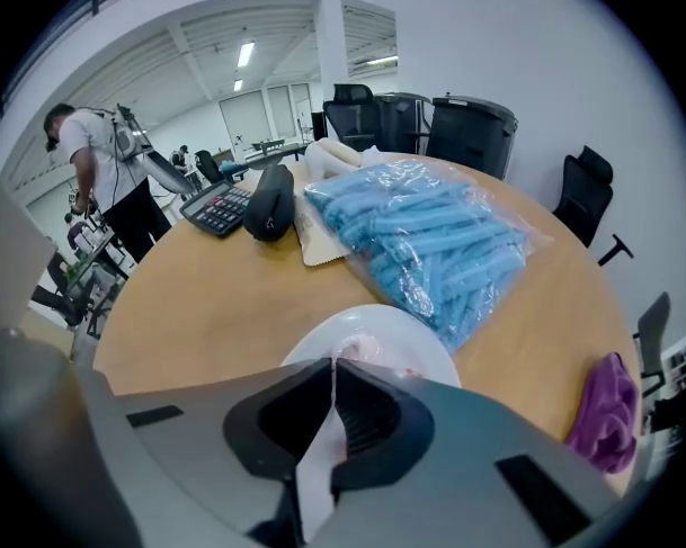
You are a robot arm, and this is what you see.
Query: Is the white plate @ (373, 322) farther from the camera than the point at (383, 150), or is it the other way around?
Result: point at (383, 150)
